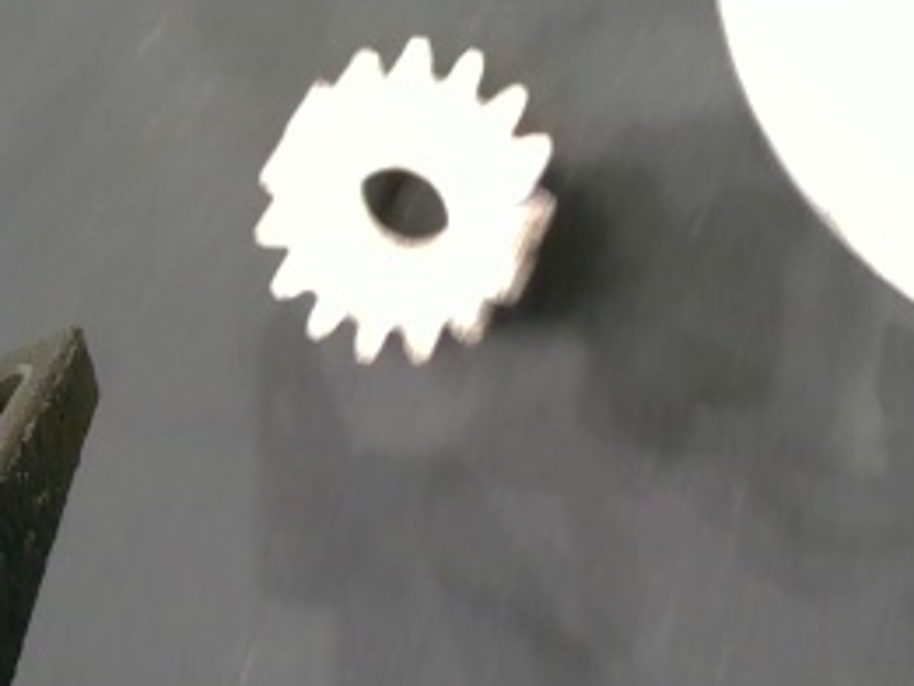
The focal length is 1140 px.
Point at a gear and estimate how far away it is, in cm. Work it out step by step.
Pixel: (383, 120)
Opposite edges: (350, 320), (475, 53)
Span in the image = sqrt((475 - 350)**2 + (320 - 53)**2) = 295 px
True span ~ 4.3 cm
Distance from the camera = focal length * true span / span in the image = 1140 * 4.3 / 295 = 16.6 cm
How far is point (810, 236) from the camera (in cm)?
18.4
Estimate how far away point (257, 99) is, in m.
0.19
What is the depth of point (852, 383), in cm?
18.8
